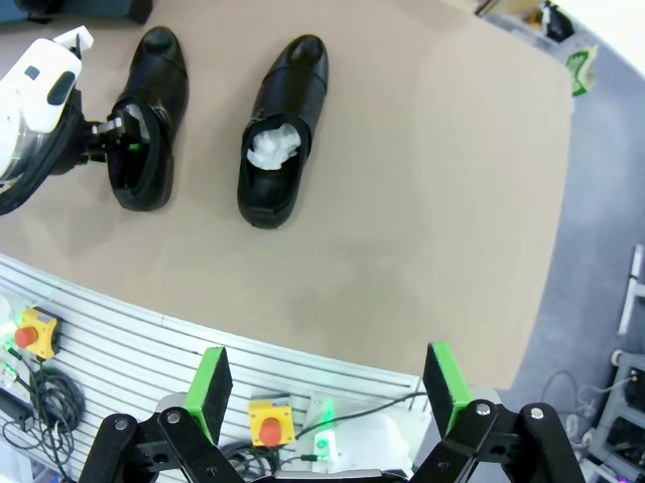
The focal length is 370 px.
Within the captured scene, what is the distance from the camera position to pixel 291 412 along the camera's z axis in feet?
1.880

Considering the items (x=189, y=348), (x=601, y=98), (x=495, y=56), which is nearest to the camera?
(x=495, y=56)

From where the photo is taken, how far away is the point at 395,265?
0.498 meters

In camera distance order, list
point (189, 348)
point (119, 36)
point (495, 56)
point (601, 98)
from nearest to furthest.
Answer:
point (119, 36) → point (495, 56) → point (189, 348) → point (601, 98)

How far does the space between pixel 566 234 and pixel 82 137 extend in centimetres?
185.2

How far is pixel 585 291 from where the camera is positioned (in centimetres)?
151.6

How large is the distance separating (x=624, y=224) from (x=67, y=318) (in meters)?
2.391

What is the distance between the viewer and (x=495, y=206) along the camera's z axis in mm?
509

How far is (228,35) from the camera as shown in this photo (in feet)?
1.513

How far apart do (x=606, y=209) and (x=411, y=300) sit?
1734 millimetres

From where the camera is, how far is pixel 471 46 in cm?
49.5

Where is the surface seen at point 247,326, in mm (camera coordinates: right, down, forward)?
(-102, 105, 482)

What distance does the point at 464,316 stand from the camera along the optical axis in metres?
0.511

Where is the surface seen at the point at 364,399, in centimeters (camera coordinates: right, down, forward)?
(7.7, 28.0, 63.8)

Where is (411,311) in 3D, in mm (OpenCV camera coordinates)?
(125, 88, 503)

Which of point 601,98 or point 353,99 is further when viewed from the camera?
point 601,98

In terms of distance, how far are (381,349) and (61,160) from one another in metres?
0.451

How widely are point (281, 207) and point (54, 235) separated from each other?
364mm

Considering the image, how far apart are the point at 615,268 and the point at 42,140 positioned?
2.248 meters

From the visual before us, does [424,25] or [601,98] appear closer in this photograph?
[424,25]

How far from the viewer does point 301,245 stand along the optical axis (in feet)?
1.590

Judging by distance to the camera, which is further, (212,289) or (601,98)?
(601,98)

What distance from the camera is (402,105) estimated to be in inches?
19.25
